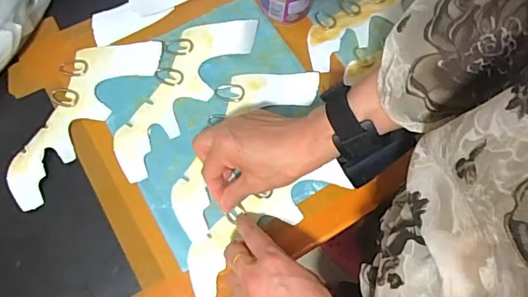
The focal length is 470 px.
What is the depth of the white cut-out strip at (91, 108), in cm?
50.1
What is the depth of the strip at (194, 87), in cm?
50.4
